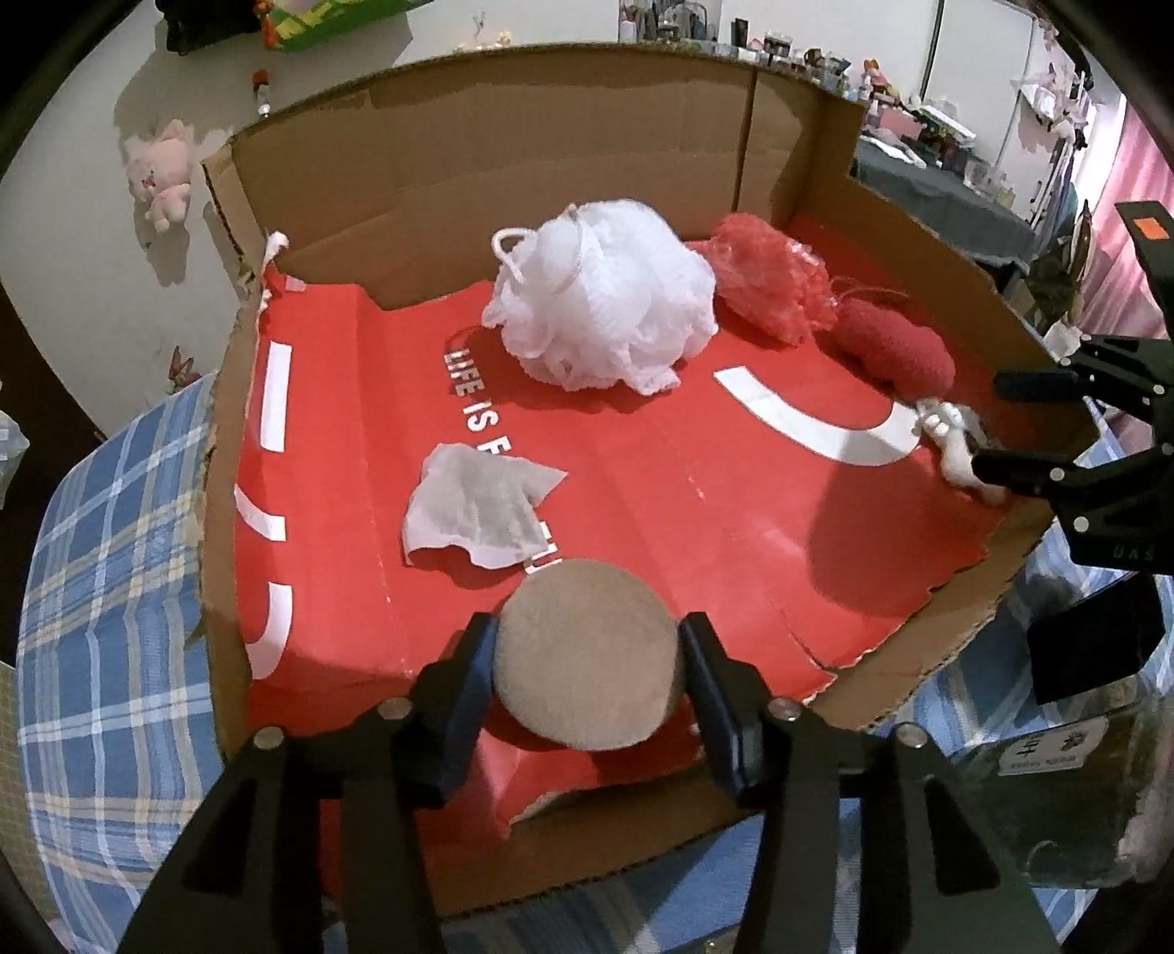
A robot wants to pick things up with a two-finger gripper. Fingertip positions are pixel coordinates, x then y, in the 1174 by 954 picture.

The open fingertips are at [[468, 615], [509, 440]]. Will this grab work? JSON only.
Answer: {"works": true}

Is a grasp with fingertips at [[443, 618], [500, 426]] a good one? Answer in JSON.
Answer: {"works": true}

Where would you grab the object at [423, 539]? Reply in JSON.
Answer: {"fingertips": [[464, 638], [502, 415]]}

